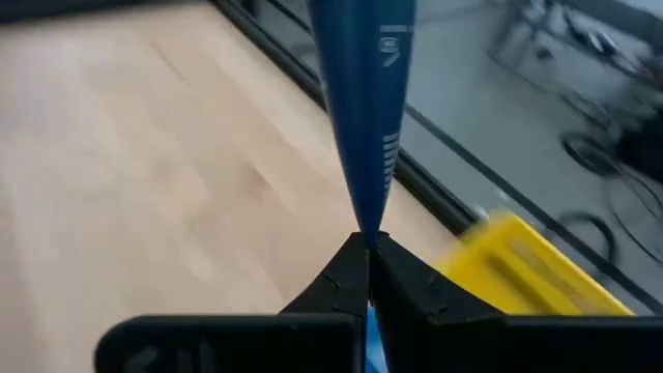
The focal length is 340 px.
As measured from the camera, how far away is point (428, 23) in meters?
2.57

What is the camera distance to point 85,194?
0.907 ft

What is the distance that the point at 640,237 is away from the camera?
1440 mm

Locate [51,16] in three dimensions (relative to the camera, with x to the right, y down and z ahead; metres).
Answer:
(-0.366, -0.223, 0.430)

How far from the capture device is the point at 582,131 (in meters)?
1.91

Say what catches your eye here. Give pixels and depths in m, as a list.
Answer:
- dark navy tube (363, 93): 0.085 m

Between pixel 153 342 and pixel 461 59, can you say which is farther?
pixel 461 59

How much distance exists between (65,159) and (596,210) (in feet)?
6.20

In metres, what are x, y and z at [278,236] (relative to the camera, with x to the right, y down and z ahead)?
(-0.046, 0.040, 0.277)

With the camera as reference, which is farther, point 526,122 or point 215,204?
point 526,122

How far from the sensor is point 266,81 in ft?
1.34

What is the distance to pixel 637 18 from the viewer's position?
1.70 metres

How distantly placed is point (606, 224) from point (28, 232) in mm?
1890

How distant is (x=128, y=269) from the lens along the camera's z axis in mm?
243

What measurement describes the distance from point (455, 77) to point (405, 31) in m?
2.26

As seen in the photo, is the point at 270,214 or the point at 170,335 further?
the point at 270,214

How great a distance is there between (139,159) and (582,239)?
63.08 inches

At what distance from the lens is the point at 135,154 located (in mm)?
310
